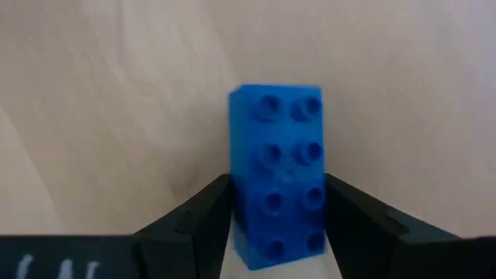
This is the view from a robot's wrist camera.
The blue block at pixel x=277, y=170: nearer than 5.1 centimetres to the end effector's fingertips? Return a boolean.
True
